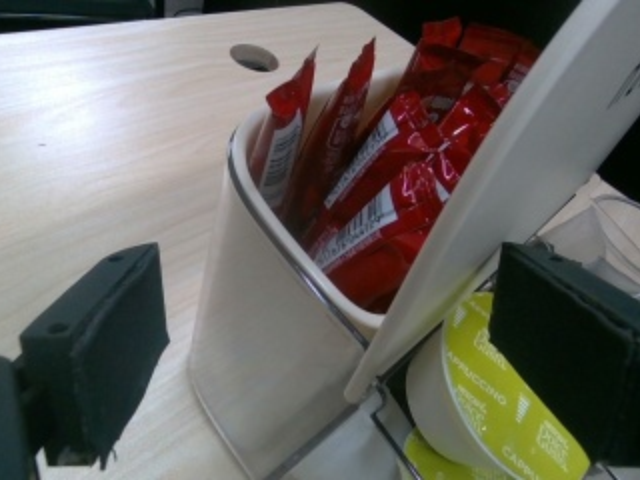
Question: For my depth test, please say which of the surface at (x=181, y=35) and the surface at (x=421, y=157) is the farther object.
Answer: The surface at (x=181, y=35)

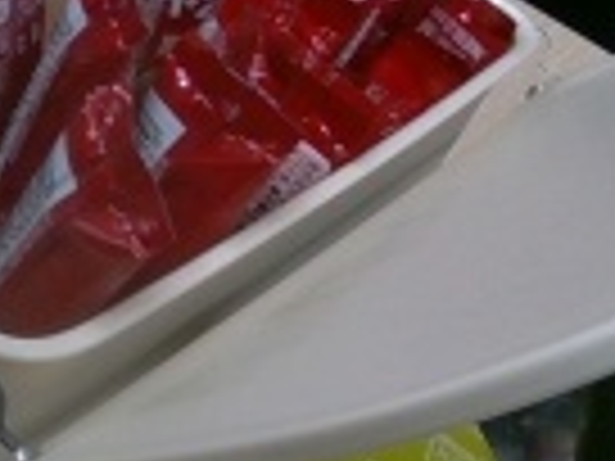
Question: For my depth test, please say which of the surface at (x=83, y=183) and the surface at (x=287, y=106) is the farther object.
Answer: The surface at (x=287, y=106)

